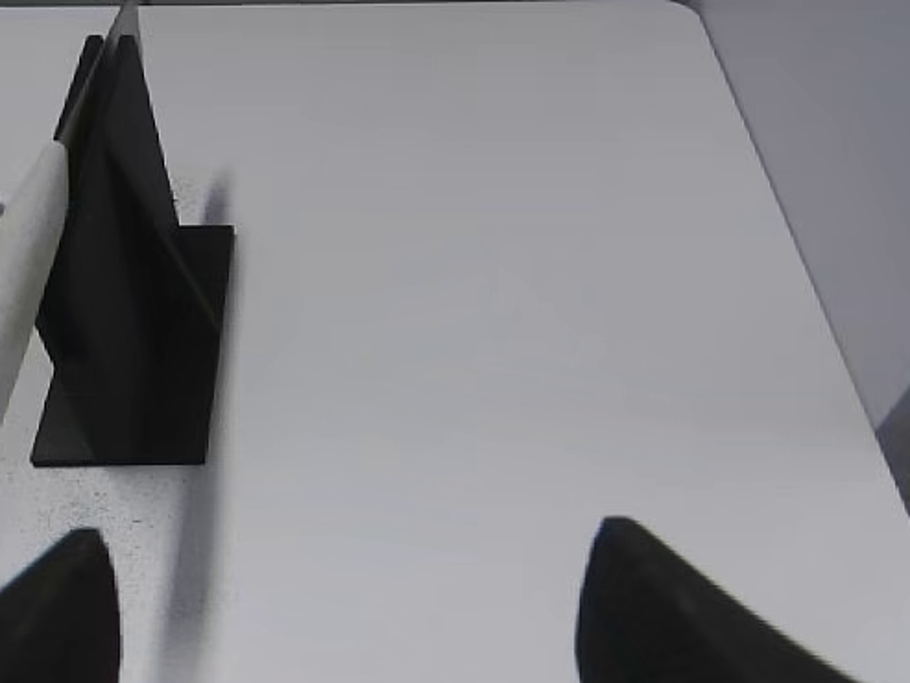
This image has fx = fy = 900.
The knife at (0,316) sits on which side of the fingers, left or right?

Left

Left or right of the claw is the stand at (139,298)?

Left

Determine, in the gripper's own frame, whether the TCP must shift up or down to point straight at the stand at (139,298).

Down

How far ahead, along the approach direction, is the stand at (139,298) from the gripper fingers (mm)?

284 millimetres

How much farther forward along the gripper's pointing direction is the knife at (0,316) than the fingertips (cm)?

15.8 centimetres

